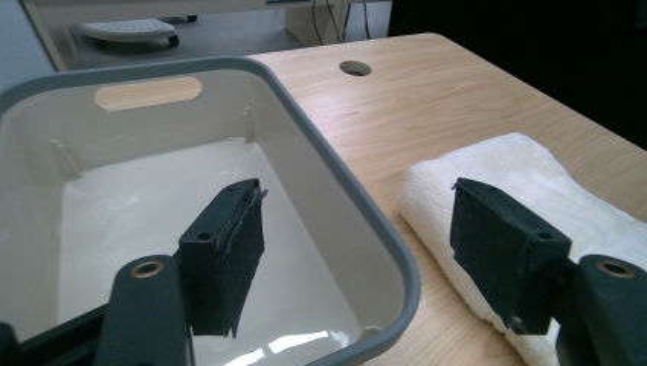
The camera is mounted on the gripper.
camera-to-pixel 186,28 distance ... 189.7 centimeters
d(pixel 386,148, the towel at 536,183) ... 14.8 centimeters
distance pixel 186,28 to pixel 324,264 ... 205.9 centimeters
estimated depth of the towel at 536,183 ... 28.9 centimeters
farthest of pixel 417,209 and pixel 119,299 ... pixel 417,209
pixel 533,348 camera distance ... 20.0 centimeters
